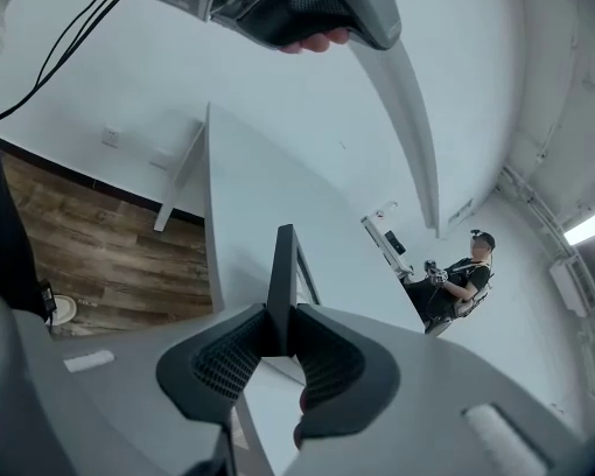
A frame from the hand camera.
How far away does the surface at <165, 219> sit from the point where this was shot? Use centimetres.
74.2 cm, roughly.
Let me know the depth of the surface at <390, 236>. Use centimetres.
Around 163.1 cm.
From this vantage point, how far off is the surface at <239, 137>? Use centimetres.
It's roughly 45.8 cm from the lens.
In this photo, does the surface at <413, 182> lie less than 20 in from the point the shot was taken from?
no
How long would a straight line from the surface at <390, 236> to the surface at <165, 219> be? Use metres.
Best guess: 1.801 m.
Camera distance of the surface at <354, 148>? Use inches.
Close to 37.2 in.
